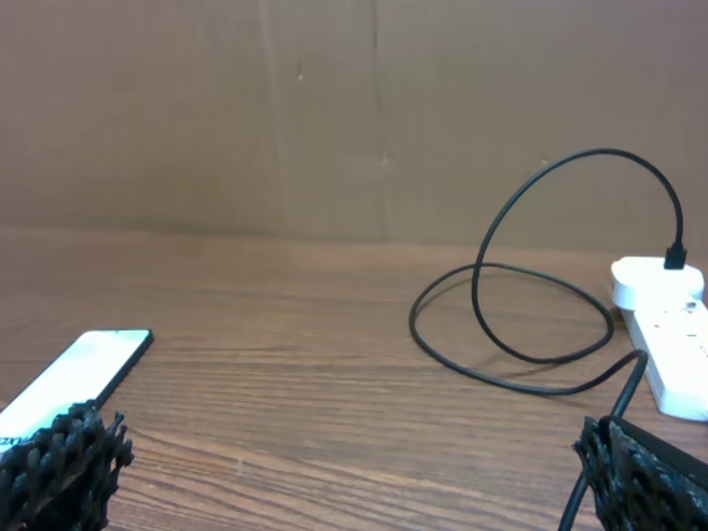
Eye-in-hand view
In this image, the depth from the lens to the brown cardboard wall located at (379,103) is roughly 0.581 meters.
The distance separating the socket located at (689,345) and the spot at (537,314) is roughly 0.128 meters.
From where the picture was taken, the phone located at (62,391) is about 0.400 meters away.
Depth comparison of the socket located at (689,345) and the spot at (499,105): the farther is the spot at (499,105).
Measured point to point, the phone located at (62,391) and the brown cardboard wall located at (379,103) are 0.447 meters apart.
